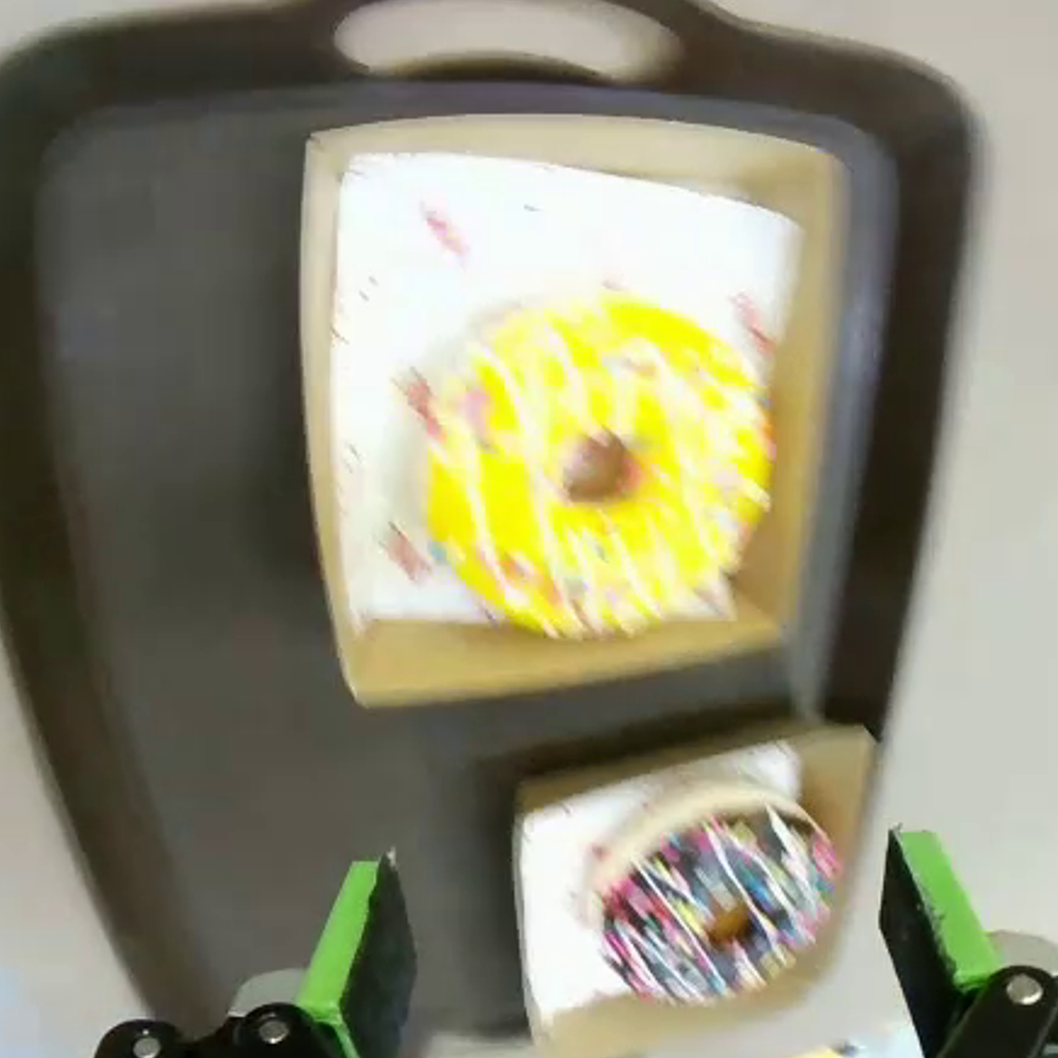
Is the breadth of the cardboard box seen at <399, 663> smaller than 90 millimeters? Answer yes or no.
no
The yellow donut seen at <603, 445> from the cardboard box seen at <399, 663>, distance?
approx. 81 millimeters
